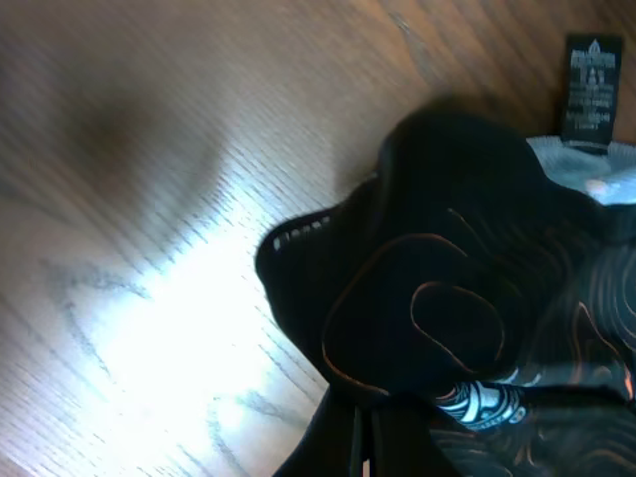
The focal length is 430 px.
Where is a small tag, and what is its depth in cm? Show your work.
Location: (595, 51)
Opposite edges: (588, 152), (595, 34)
Span in the image = √((595 - 588)² + (152 - 34)²) = 118 px
Real span ≈ 5.9 cm
Depth = focal length × real span / span in the image = 430 × 5.9 / 118 = 21.5 cm
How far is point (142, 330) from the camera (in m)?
0.257
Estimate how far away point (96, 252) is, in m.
0.246
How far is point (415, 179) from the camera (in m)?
0.221
